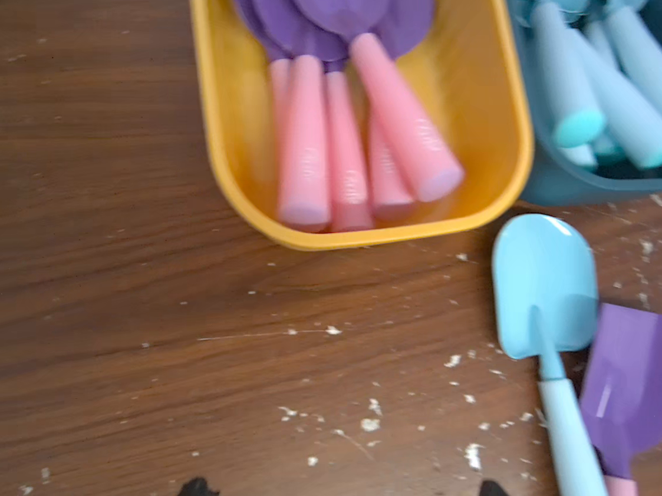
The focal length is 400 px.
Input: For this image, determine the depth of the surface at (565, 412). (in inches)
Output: 9.6 inches.
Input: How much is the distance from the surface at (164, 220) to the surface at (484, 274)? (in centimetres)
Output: 20.7 centimetres.
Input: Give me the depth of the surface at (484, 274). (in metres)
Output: 0.265 metres.
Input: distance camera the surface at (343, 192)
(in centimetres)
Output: 21.8 centimetres.
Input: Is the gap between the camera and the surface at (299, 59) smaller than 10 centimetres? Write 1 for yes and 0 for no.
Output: 0
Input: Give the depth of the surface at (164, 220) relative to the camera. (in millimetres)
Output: 240 millimetres.
